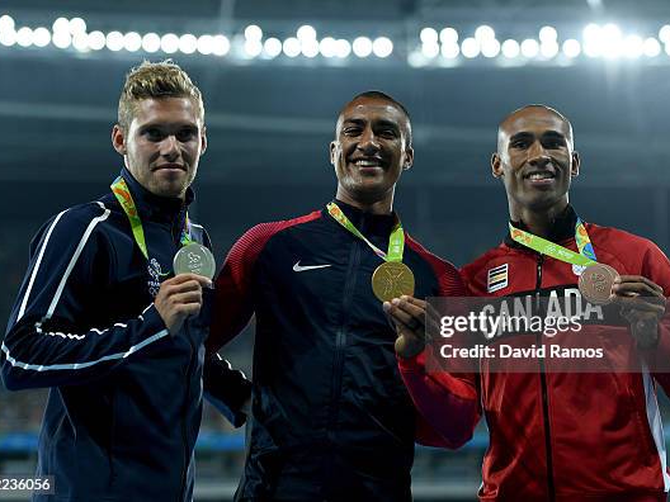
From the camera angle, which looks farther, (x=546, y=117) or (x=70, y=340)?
(x=546, y=117)

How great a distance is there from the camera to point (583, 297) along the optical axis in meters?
2.54

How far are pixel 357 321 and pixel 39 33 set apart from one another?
1008 cm

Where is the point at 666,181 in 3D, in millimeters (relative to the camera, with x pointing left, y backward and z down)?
(-5104, -13204, -1064)

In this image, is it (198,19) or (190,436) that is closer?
(190,436)

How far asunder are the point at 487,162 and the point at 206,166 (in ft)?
13.8

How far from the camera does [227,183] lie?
44.1 feet

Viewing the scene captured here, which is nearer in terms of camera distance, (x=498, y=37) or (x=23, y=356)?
(x=23, y=356)

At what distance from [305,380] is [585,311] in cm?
86

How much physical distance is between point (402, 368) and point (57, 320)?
92cm

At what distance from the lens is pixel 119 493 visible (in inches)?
87.8

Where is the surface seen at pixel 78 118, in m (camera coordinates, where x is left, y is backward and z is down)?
(3.63, -12.32, -1.87)

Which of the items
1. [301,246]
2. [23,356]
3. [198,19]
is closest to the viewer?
[23,356]

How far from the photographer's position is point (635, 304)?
2.25 metres

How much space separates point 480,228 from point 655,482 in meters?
11.5

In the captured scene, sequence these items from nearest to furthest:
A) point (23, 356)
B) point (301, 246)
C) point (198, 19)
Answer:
1. point (23, 356)
2. point (301, 246)
3. point (198, 19)

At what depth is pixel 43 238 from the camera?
7.60 feet

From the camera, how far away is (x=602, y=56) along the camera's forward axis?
11947 millimetres

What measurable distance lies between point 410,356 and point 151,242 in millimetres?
787

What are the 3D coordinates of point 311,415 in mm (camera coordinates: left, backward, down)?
(66, -2446, 464)

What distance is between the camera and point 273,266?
8.73ft

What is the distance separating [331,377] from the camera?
247cm

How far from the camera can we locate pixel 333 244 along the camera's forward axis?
2.71m
